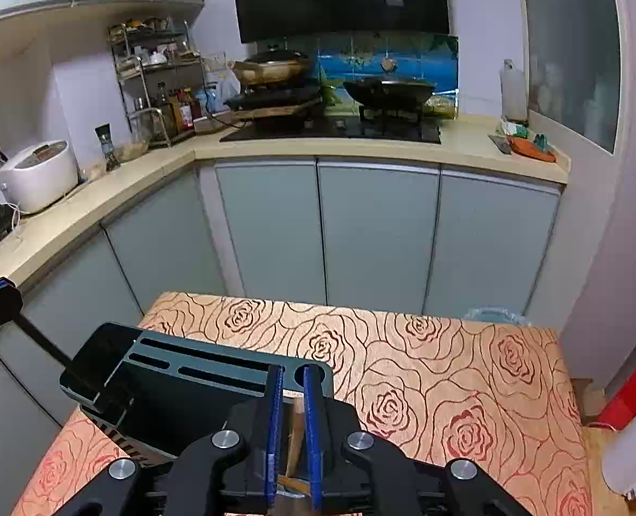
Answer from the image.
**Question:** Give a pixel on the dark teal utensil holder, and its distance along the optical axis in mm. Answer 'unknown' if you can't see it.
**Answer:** column 199, row 367, 203 mm

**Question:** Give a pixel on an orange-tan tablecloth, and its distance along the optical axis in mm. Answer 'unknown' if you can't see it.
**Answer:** column 431, row 373, 374 mm

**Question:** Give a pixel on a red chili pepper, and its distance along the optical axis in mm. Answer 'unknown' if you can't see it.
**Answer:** unknown

